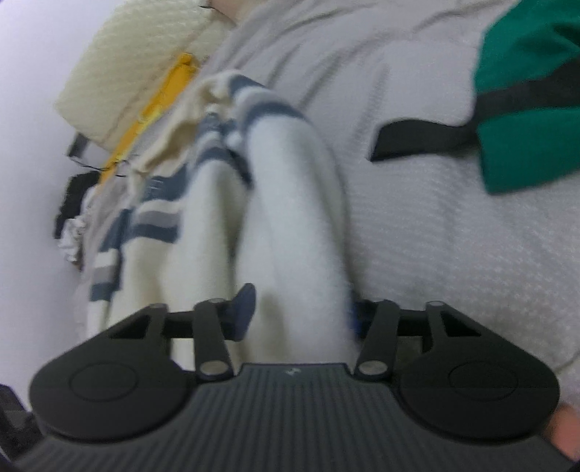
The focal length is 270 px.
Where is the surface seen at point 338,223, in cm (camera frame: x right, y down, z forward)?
(3.2, -0.8, 17.8)

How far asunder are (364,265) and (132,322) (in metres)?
0.13

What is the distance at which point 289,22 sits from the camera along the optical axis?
0.47 meters

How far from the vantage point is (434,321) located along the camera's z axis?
0.07 metres

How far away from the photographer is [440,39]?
7.85 inches

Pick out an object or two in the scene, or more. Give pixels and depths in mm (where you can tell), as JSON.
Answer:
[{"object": "bed cover", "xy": [455, 236], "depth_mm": 135}, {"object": "green garment", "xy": [528, 119]}]

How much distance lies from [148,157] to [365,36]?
0.47 m

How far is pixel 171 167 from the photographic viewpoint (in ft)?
1.45

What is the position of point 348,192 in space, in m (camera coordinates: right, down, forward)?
(0.042, -0.032, 0.192)

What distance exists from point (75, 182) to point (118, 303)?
120.8 cm

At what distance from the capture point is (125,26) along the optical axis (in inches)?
26.44

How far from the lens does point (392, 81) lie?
21.7 centimetres

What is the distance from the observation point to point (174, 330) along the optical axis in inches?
3.23

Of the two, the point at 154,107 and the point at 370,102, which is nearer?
the point at 370,102

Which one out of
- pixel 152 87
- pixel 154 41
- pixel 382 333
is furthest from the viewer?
pixel 152 87

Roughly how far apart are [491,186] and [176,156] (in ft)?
1.56

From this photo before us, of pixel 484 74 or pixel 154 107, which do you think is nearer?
pixel 484 74

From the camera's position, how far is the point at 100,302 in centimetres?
37.9
